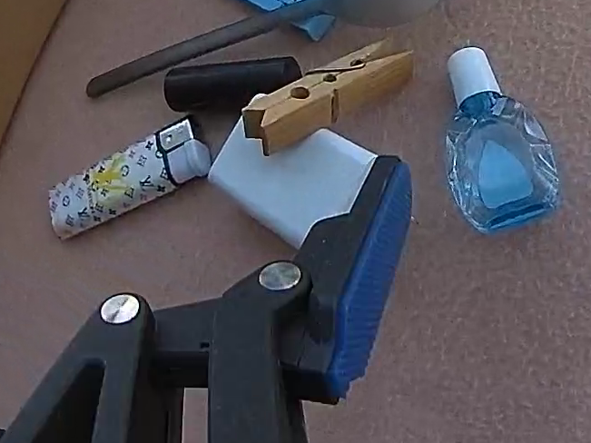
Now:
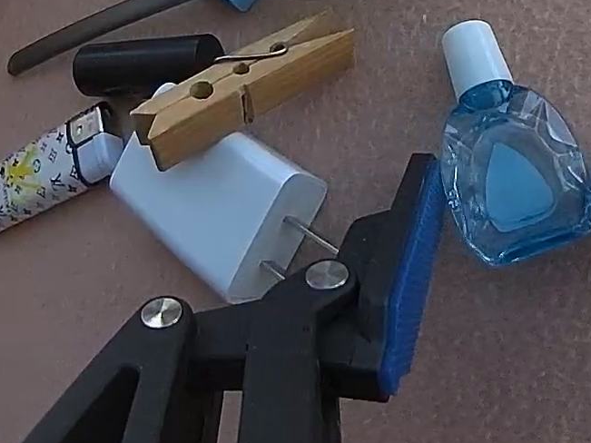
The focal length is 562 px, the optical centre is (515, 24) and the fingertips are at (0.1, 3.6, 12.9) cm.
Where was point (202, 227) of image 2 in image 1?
[295, 205]
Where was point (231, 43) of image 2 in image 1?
[308, 64]
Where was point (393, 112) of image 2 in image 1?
[446, 114]
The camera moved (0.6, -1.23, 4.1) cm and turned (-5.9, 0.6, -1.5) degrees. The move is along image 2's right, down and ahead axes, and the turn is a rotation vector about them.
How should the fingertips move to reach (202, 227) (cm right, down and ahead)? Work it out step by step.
In image 1: (295, 205)
Lens distortion: too large to triangulate
Depth ≈ 10.4 cm
Right of the camera ≈ -6.9 cm
Down from the camera ≈ 4.5 cm
Offset = (right, down, depth) - fingertips = (-6.9, 4.5, 10.4) - (0.1, 3.6, 12.9) = (-7.0, 0.9, -2.5) cm
Between the fingers? no
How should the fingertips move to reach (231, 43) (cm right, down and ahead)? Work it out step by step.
In image 1: (308, 64)
Lens distortion: too large to triangulate
Depth ≈ 14.7 cm
Right of the camera ≈ -8.2 cm
Down from the camera ≈ 0.5 cm
Offset = (right, down, depth) - fingertips = (-8.2, 0.5, 14.7) - (0.1, 3.6, 12.9) = (-8.3, -3.1, 1.8) cm
Between the fingers? no
